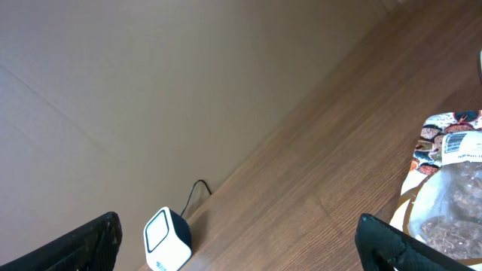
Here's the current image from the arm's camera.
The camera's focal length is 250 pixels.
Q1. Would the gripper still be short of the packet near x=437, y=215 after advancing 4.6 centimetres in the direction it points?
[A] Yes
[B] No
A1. [A] Yes

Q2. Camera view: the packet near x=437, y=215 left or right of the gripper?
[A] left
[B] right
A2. [B] right

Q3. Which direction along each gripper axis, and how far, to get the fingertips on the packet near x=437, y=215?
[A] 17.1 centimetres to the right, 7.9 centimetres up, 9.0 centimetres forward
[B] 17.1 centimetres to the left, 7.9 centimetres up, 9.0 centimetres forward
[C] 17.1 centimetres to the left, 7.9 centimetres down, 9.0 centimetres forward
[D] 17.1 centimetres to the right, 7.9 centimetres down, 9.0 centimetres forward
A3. [D] 17.1 centimetres to the right, 7.9 centimetres down, 9.0 centimetres forward

